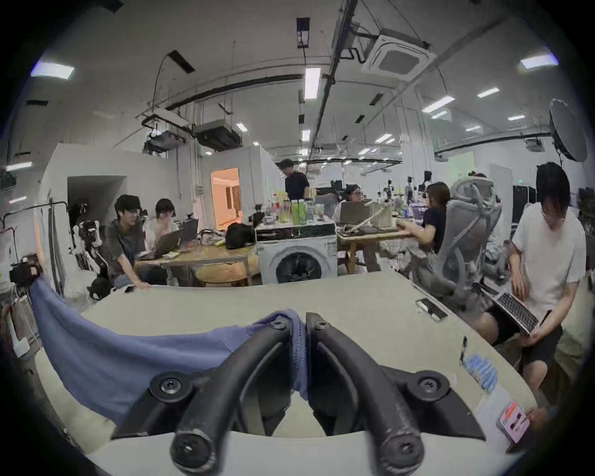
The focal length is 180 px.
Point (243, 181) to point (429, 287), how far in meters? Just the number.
6.08
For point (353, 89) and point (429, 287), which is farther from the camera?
point (353, 89)
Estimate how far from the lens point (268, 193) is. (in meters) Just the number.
6.54
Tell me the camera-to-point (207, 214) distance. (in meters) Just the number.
5.89
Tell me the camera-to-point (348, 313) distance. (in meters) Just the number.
0.67
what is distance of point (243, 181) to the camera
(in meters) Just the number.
5.82
